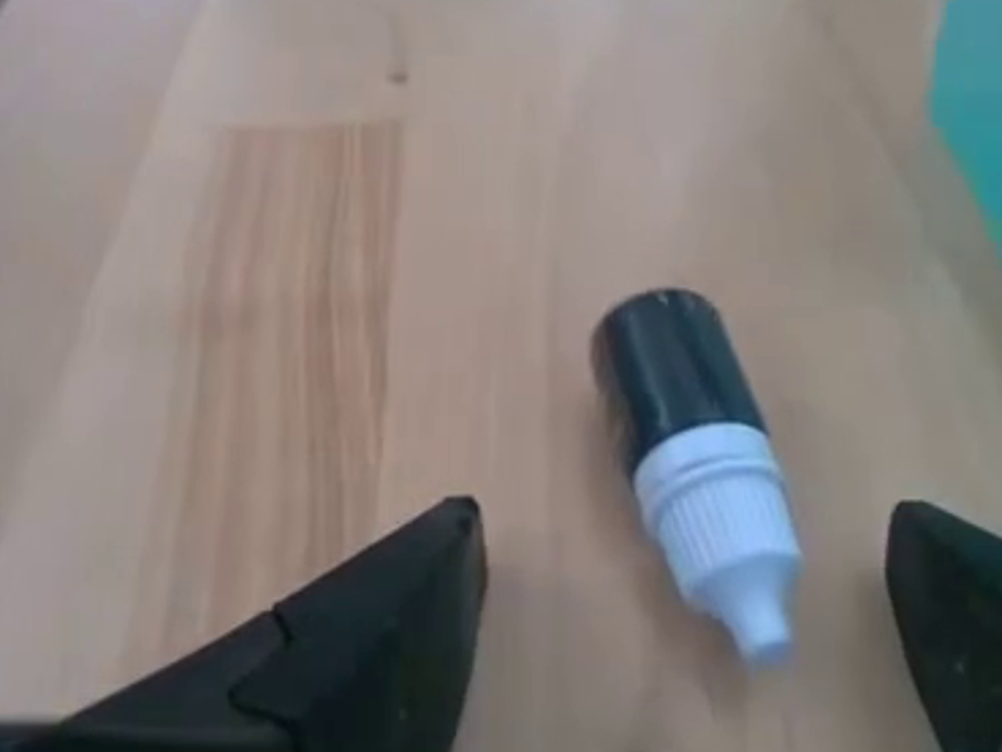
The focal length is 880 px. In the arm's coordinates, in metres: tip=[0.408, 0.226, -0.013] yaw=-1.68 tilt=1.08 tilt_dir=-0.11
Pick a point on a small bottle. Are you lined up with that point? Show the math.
Small bottle: pixel (691, 430)
Where the gripper would land if lowered straight down: (697, 552)
Gap right in the image ≈ -0.001 m
Gap up in the image ≈ 0.004 m
Image right, in the arm's axes = (cos(yaw), sin(yaw)) = (cos(-1.68), sin(-1.68)) = (-0.109, -0.994)
Image up, in the arm's axes = (-sin(yaw), cos(yaw)) = (0.994, -0.109)
Move = gap right * image right + gap up * image up = -0.001 * (-0.109, -0.994) + 0.004 * (0.994, -0.109) = (0.004, 0.001) m
New position = tip + move = (0.408, 0.226) + (0.004, 0.001) = (0.412, 0.227) m
Length of the move = sqrt(0.004^2 + 0.001^2) = 0.004 m
Lined up (within 0.02 m)? 0.004 < 0.02, so yes
